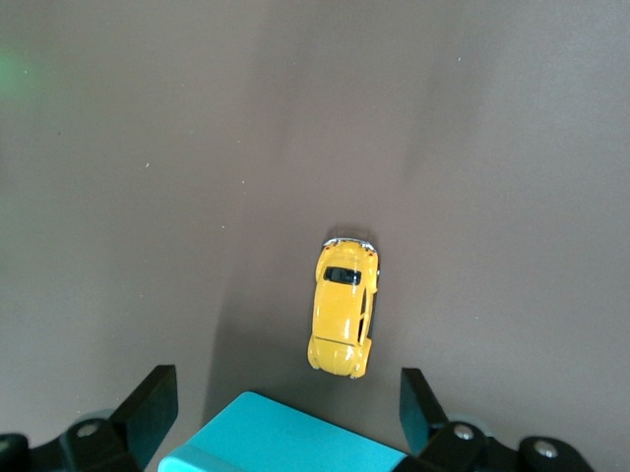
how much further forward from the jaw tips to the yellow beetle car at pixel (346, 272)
around 108 mm
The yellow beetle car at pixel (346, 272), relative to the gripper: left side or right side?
right
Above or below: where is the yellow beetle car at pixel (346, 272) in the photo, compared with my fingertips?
above
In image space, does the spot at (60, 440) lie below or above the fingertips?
below
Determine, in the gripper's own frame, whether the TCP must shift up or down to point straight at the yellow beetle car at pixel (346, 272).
up
